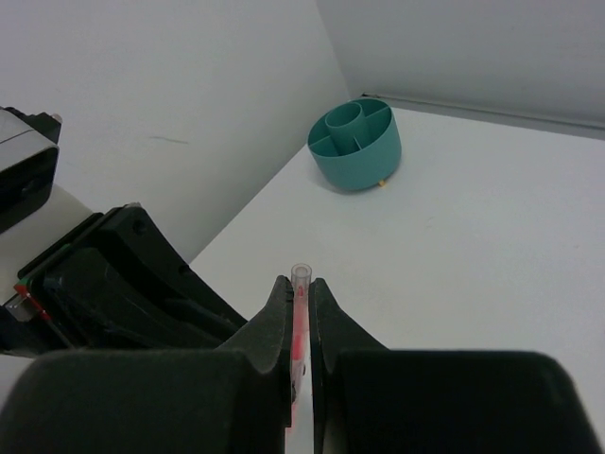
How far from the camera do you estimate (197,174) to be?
753mm

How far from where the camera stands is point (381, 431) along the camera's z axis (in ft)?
0.098

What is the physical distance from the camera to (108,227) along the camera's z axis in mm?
175

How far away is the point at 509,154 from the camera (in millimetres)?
562

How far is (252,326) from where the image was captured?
0.309 feet

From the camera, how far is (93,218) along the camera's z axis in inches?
7.33

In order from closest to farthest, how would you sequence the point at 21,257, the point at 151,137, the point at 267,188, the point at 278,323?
the point at 278,323, the point at 21,257, the point at 151,137, the point at 267,188

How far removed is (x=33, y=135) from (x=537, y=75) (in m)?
0.680

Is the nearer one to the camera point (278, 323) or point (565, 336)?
point (278, 323)

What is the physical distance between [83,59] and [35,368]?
0.676 m

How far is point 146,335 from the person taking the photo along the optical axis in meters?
0.165

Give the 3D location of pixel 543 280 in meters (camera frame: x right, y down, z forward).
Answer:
(0.275, 0.059, 0.429)

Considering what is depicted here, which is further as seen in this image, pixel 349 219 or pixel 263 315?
pixel 349 219

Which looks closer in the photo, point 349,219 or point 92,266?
point 92,266

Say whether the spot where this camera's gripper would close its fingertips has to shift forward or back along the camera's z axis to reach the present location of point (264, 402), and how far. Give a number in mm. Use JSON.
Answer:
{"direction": "back", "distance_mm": 100}

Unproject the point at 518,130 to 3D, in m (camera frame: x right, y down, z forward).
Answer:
(0.336, -0.158, 0.585)

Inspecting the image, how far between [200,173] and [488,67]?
0.566m

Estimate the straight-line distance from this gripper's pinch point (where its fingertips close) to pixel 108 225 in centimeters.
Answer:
10.0

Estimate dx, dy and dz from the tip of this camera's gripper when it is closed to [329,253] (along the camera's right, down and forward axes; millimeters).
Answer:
(37, 13, 435)

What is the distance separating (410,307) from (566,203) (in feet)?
0.798

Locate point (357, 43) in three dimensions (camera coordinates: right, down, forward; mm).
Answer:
(110, -404, 805)

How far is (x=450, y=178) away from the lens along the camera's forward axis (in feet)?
1.904

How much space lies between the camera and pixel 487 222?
1.659 feet

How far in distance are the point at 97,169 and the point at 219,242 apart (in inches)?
9.53

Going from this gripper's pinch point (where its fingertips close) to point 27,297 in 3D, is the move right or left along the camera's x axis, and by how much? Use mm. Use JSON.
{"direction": "left", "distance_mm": 113}

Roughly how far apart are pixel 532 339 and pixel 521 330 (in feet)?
0.044

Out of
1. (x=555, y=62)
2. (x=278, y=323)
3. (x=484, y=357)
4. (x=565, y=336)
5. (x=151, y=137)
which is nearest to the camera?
(x=484, y=357)
